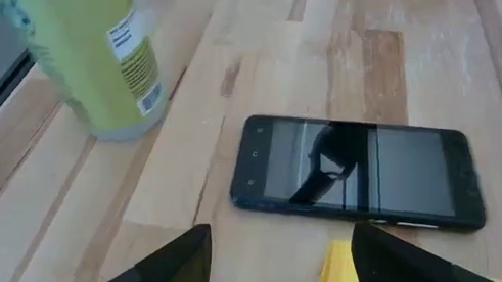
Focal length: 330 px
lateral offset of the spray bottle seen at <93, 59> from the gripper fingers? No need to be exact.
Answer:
left 11 centimeters
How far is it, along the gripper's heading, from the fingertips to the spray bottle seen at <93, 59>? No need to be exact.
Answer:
~11 centimeters
